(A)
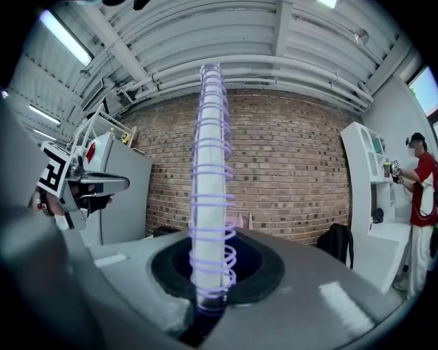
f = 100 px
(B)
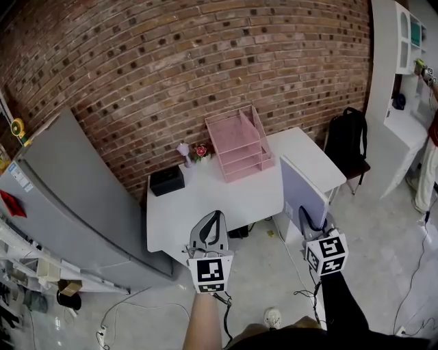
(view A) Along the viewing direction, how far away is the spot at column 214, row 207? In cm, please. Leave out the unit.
7.5
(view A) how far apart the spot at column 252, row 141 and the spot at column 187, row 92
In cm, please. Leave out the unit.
125.7
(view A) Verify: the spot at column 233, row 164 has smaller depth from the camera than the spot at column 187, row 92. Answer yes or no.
Yes.
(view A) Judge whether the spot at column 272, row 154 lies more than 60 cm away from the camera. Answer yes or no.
Yes.
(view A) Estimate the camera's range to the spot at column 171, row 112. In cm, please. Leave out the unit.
124.0
